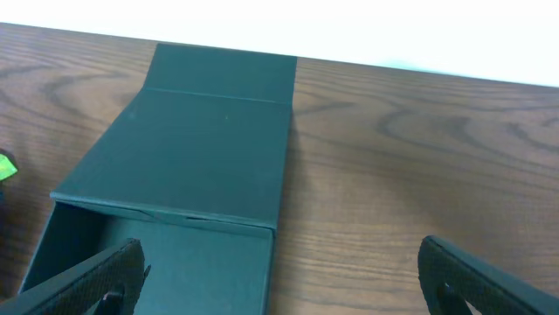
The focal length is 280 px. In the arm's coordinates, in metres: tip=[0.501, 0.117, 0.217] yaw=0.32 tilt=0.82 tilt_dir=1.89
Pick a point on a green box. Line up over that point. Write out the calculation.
Green box: at (173, 184)
Where the gripper would land: (278, 269)
Offset right in the image ~ -0.099 m
Offset up in the image ~ 0.073 m
Image right, in the arm's axes = (cos(yaw), sin(yaw)) = (cos(0.32), sin(0.32)) = (0.949, 0.315)
Image up, in the arm's axes = (-sin(yaw), cos(yaw)) = (-0.315, 0.949)
Move = offset right * image right + offset up * image up = -0.099 * (0.949, 0.315) + 0.073 * (-0.315, 0.949) = (-0.117, 0.038) m
Goal = tip + move = (0.501, 0.117) + (-0.117, 0.038) = (0.384, 0.155) m
Distance to move = sqrt((-0.117)**2 + 0.038**2) = 0.123 m
Already lined up (within 0.02 m)? 0.123 >= 0.02, so no
